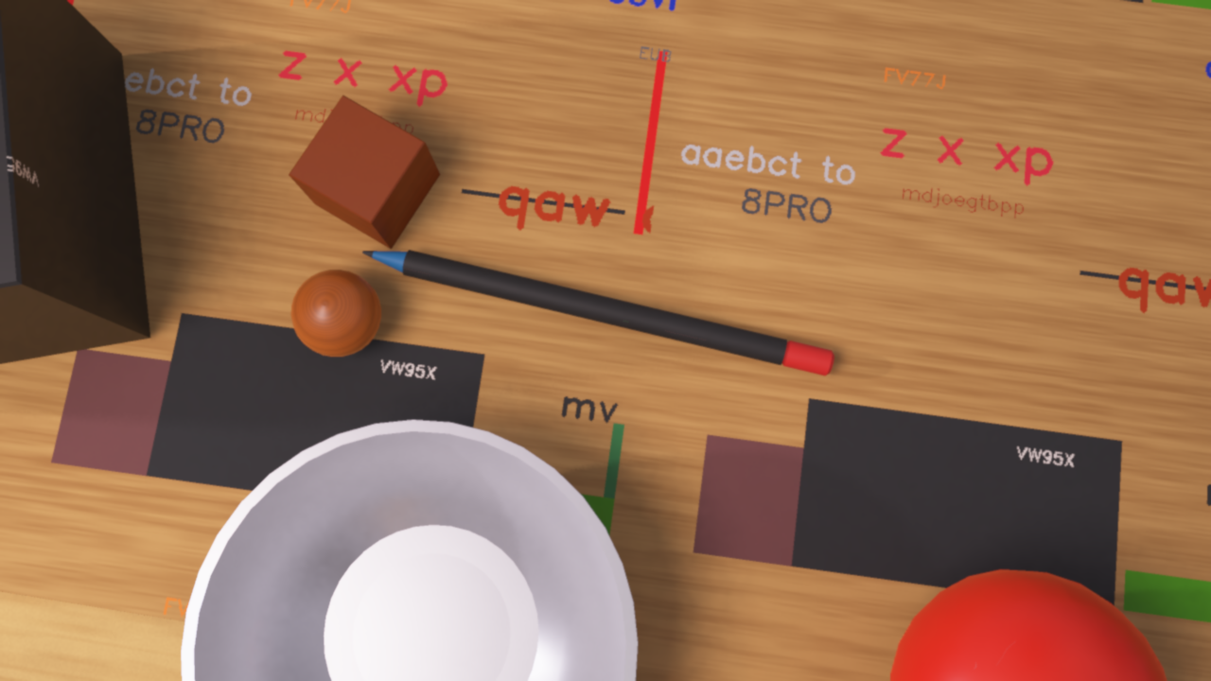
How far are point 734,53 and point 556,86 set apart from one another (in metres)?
0.06

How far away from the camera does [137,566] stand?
307 millimetres

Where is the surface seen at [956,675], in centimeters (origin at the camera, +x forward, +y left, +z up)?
(25.0, -8.5, -8.1)

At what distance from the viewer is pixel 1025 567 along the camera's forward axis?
0.31m

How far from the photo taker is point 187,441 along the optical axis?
1.029 ft

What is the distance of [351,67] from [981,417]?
228 millimetres

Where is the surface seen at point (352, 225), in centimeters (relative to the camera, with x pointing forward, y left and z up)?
(32.3, 7.9, 3.6)

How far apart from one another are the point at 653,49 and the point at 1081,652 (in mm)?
216

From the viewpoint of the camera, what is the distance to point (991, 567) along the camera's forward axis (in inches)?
12.07

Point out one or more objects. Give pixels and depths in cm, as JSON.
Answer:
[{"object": "ball", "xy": [336, 312], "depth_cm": 29.5}]

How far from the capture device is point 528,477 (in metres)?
0.28

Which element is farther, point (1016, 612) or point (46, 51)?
point (46, 51)

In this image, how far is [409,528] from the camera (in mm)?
305

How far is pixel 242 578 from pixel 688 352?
0.14m

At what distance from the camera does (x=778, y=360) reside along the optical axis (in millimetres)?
311

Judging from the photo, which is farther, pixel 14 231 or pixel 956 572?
pixel 956 572

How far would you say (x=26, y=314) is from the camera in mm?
272

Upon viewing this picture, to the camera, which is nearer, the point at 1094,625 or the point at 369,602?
the point at 1094,625
